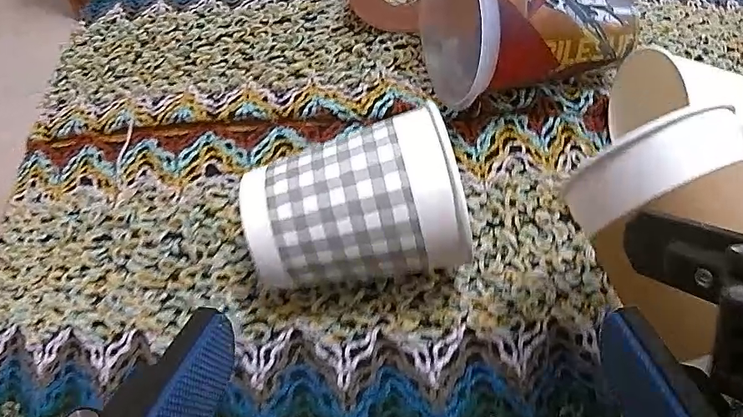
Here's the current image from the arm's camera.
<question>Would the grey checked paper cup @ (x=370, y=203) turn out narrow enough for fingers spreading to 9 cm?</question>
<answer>Yes.</answer>
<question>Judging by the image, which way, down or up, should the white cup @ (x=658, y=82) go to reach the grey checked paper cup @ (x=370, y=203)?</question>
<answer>Down.</answer>
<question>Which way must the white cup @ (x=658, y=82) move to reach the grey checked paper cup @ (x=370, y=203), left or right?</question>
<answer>Left.</answer>
